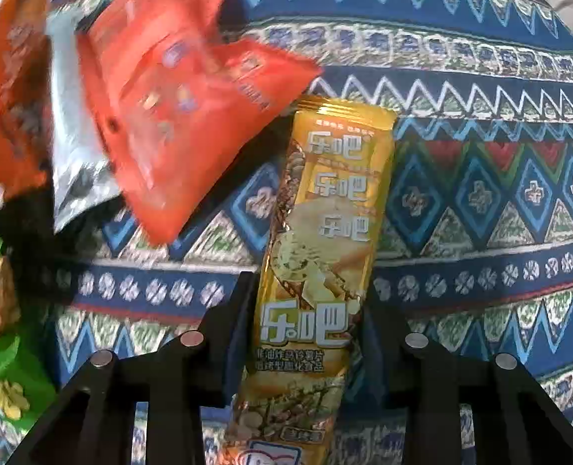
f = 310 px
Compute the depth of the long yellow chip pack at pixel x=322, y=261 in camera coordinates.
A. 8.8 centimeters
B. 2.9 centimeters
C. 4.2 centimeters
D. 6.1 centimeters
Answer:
A.
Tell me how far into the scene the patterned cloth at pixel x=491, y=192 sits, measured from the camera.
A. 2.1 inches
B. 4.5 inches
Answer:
B.
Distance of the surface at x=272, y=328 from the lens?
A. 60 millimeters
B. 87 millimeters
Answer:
B.
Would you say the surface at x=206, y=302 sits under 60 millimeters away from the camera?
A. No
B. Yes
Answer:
A.
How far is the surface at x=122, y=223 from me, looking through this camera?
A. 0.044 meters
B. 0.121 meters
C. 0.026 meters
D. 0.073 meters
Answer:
B.
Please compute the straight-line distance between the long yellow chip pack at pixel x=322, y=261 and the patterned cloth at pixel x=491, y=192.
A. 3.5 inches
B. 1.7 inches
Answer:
A.
